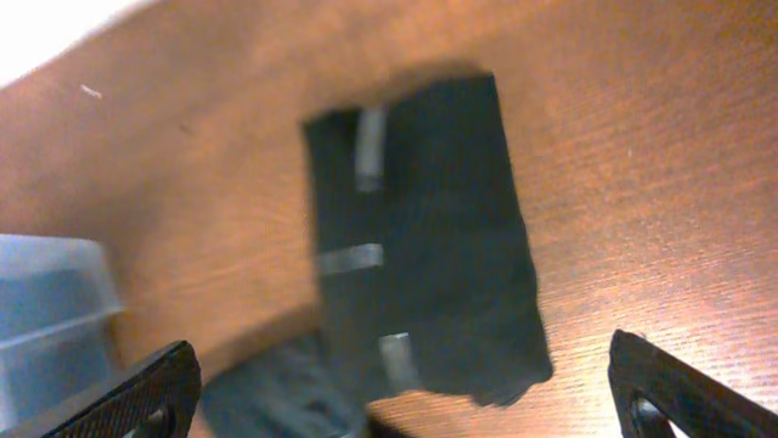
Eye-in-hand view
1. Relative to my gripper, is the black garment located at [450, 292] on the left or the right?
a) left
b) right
b
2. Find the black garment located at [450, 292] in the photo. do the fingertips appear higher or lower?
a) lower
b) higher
a
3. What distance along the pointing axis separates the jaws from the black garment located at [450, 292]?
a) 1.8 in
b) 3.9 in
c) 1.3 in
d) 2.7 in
b
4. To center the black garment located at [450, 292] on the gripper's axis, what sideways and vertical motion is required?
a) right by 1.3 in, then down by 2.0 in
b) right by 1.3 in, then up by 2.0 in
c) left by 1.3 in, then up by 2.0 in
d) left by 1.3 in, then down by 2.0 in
a
